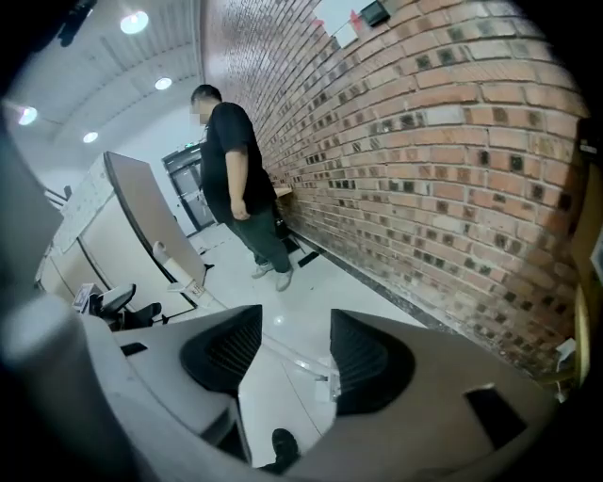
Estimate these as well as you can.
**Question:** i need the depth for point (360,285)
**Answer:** Around 991 millimetres.

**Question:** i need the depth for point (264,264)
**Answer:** Around 1504 millimetres.

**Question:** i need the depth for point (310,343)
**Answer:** Around 739 millimetres.

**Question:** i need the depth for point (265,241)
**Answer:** Around 988 millimetres.

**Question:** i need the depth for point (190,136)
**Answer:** Around 3749 millimetres.

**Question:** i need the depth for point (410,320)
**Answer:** Around 646 millimetres.

